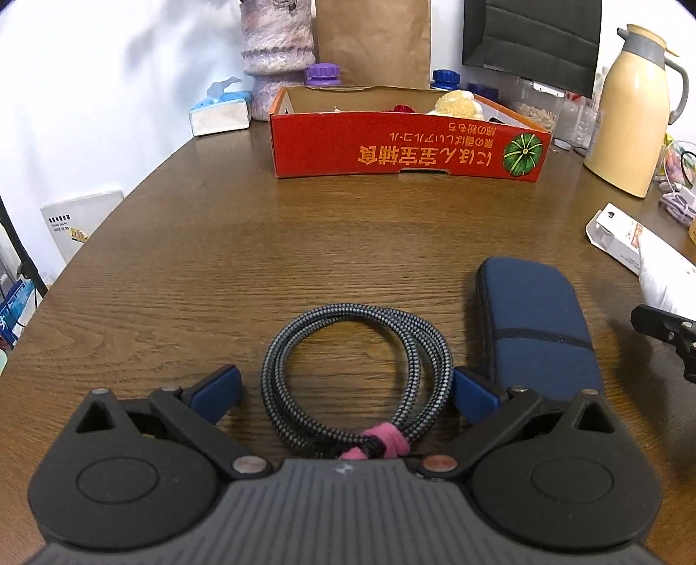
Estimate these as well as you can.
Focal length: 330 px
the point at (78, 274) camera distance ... 21.5 centimetres
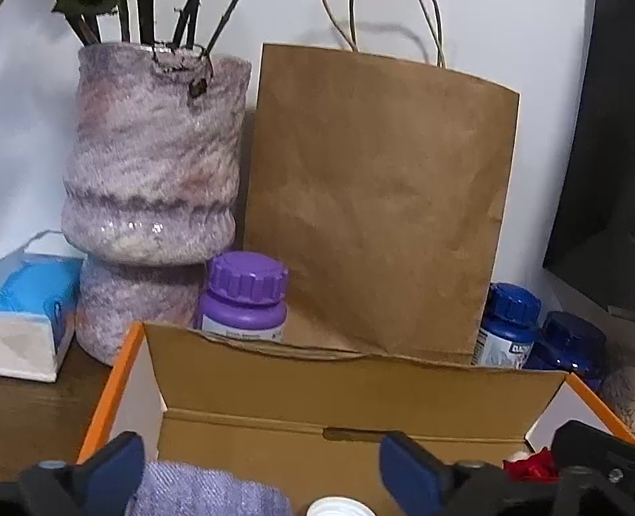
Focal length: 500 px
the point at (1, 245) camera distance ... 43.6 centimetres
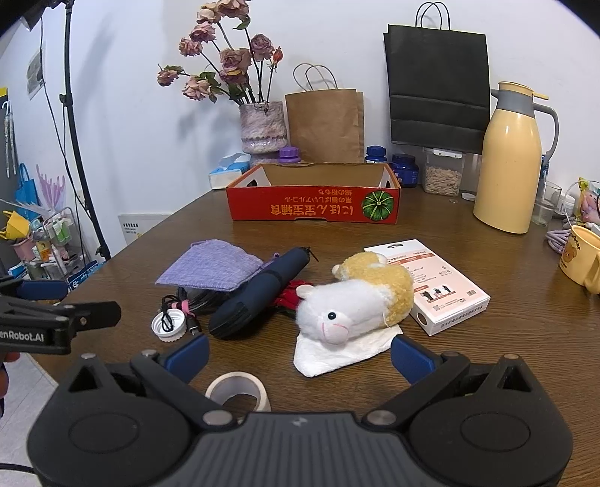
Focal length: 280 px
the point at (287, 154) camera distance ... 69.3 centimetres
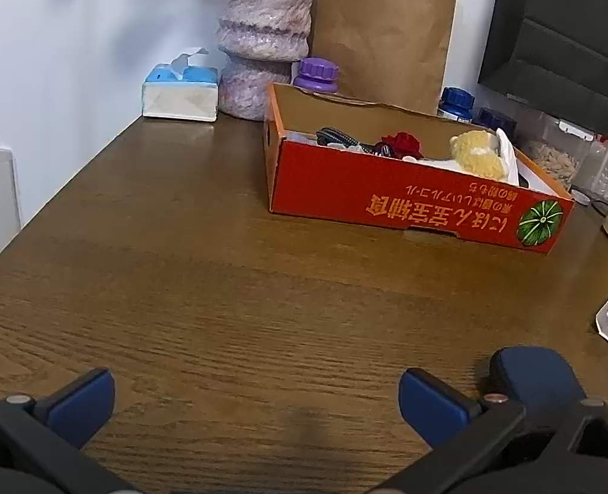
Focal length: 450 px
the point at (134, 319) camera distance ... 25.3 centimetres
